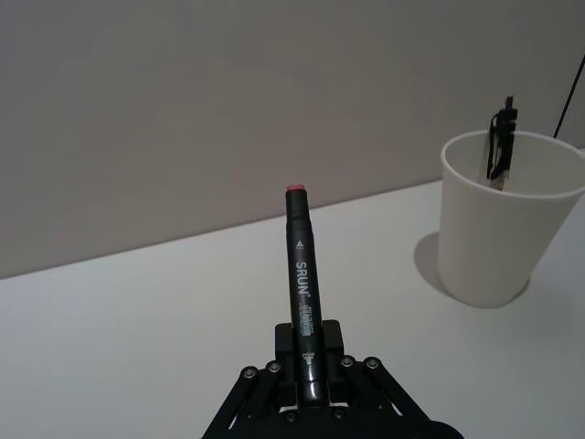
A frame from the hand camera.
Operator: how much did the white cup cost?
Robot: can't tell from the photo
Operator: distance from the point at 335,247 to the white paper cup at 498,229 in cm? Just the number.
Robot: 15.0
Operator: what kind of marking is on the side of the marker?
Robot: white printed lettering
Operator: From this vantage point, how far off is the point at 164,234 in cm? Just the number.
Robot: 36.5
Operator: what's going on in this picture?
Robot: a black gripper is holding a black marker upright over a white surface, with a white cup holding a pen off to the right.
